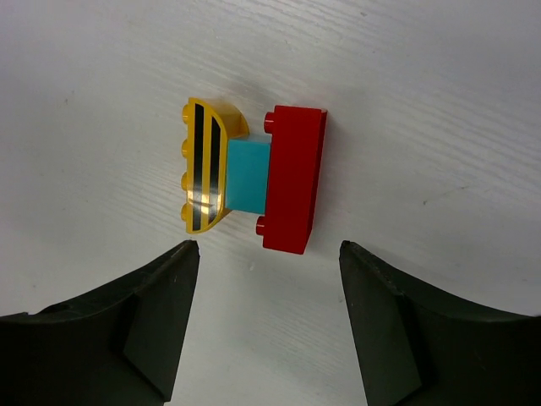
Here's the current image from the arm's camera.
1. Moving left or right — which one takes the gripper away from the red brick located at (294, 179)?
left
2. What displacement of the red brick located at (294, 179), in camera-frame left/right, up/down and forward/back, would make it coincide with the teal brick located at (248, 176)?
left 20 millimetres; up 2 millimetres; forward 4 millimetres
